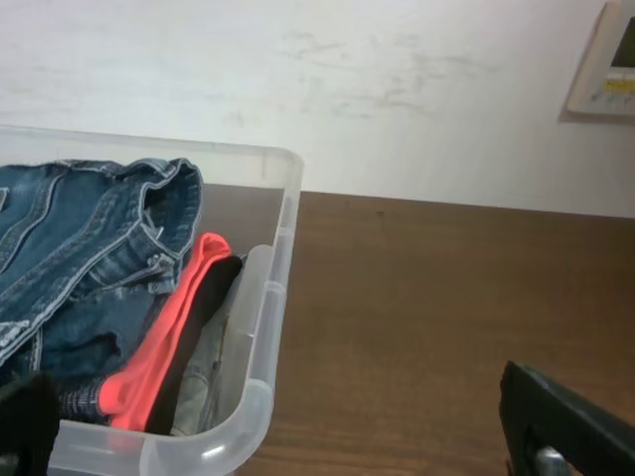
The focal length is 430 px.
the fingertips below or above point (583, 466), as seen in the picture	above
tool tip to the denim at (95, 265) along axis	128 mm
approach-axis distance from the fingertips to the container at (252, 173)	275 mm
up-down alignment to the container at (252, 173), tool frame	down by 30 mm
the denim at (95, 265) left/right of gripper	left
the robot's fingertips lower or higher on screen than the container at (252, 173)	lower
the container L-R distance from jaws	left by 9 mm
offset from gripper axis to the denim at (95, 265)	left by 88 mm / down by 37 mm
